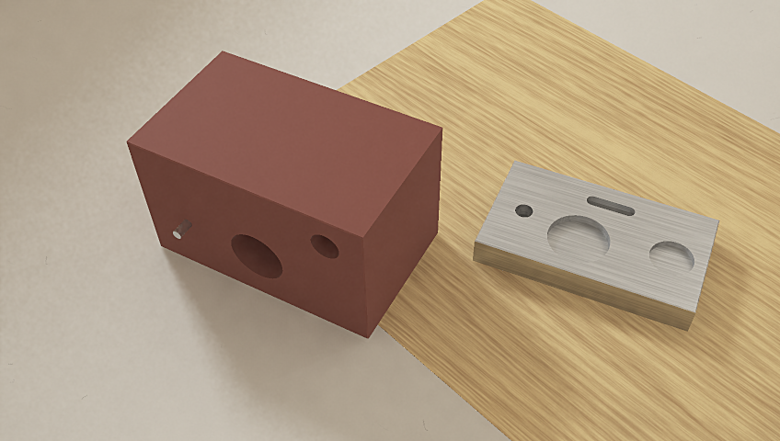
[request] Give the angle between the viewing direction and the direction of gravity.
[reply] 41 degrees
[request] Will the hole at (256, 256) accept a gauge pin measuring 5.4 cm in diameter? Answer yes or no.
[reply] no
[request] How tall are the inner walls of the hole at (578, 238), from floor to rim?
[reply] 0.4 cm
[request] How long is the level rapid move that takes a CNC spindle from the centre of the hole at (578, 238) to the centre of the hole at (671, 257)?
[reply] 4.4 cm
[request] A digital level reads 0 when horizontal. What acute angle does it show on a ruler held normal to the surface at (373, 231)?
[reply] 1 degree
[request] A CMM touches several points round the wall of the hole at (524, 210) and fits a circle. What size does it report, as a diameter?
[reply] 0.9 cm
